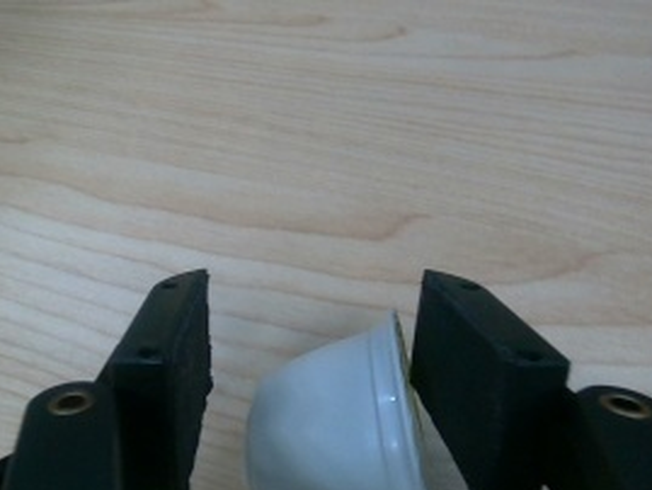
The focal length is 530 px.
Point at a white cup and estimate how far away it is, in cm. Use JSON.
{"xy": [335, 457], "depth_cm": 7.9}
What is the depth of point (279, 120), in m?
0.184
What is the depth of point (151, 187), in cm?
16.9
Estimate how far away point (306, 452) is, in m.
0.080
